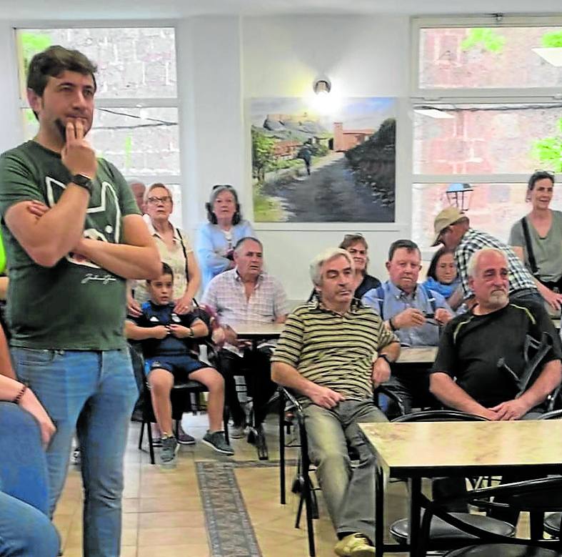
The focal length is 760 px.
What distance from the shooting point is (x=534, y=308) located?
10.5 feet

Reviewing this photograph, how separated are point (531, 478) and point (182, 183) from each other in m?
4.71

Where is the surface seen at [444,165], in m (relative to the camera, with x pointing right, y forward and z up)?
(1.38, 6.41, 0.95)

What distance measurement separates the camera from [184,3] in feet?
18.2

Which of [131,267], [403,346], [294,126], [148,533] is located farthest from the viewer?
[294,126]

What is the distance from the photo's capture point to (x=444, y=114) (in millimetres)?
6340

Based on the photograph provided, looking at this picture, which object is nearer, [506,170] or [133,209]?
[133,209]

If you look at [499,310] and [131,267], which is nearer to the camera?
[131,267]

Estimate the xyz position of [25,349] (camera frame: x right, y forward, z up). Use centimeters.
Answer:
(-62, 183, -17)

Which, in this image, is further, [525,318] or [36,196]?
[525,318]

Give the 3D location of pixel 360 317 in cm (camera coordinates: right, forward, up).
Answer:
(35, 335, -17)

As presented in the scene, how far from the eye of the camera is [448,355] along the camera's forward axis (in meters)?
3.17

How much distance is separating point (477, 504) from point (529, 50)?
497cm

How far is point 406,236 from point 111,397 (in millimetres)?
4708

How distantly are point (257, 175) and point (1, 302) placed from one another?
3312 mm

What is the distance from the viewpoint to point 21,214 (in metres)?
1.73

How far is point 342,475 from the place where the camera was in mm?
2850

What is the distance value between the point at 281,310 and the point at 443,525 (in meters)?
2.69

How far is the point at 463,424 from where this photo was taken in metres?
2.24

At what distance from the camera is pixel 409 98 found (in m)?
6.20

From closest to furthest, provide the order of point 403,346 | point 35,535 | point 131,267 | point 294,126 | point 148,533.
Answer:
point 35,535 → point 131,267 → point 148,533 → point 403,346 → point 294,126

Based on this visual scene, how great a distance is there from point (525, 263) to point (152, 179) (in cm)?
314

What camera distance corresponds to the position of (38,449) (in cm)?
169
